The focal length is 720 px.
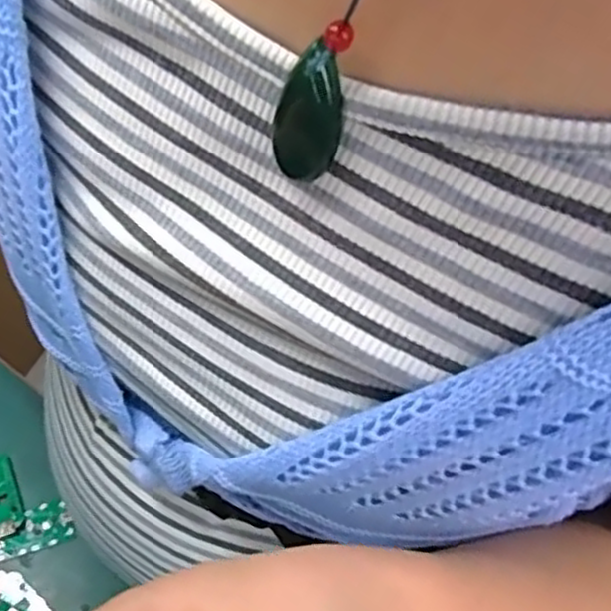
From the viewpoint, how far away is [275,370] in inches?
8.33

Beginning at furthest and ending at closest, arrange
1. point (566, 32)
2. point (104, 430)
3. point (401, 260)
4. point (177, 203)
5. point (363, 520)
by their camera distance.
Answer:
point (104, 430), point (363, 520), point (177, 203), point (401, 260), point (566, 32)

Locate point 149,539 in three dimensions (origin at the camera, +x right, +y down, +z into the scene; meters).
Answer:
(-0.076, 0.114, 0.336)

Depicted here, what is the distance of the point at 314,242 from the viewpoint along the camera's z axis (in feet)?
0.62

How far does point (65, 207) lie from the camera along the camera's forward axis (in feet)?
0.74

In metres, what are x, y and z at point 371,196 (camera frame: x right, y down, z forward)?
(0.015, -0.025, 0.176)

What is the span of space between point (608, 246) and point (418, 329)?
0.150 feet

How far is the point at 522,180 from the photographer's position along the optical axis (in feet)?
0.52

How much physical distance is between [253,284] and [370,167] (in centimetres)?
4.4

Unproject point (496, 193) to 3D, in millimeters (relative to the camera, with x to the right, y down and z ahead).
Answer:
(39, -22, 162)

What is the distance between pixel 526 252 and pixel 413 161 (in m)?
0.03

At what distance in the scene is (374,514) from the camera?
224mm

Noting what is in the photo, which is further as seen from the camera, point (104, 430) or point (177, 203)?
point (104, 430)

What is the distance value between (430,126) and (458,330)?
49mm

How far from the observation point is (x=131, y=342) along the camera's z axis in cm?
23.8

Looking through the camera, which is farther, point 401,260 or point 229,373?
point 229,373

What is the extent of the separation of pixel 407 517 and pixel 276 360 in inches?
2.52

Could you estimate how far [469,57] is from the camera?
15.2 centimetres

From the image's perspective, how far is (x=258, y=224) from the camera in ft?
0.64

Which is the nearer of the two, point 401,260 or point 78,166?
point 401,260

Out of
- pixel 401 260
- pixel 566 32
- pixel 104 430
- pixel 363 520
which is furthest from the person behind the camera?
pixel 104 430

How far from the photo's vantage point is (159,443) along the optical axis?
27.5 cm

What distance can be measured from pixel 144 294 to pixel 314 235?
6.4 centimetres
